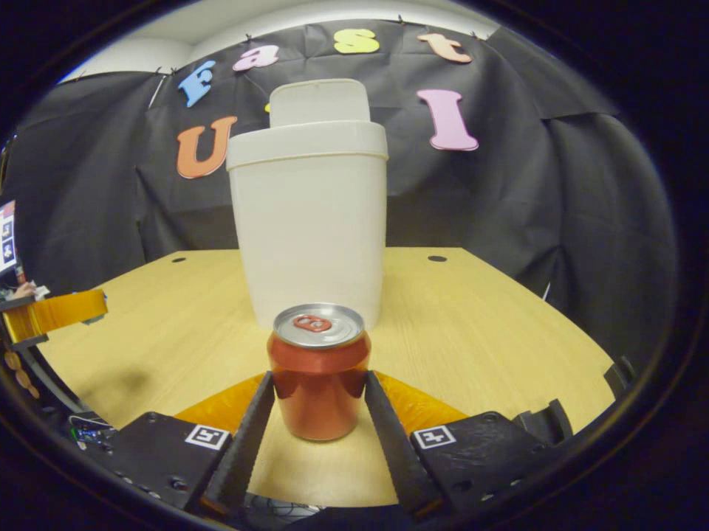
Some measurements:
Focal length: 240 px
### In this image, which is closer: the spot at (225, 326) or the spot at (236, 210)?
The spot at (236, 210)

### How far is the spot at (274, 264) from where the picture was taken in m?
Approximately 0.289 metres

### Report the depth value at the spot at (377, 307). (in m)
Approximately 0.333 metres

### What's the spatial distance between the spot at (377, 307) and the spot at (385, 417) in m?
Approximately 0.248 metres

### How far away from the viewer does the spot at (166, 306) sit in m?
Approximately 0.362 metres

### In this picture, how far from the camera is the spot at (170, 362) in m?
Approximately 0.216 metres

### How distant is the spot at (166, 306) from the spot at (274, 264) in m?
Approximately 0.306 metres

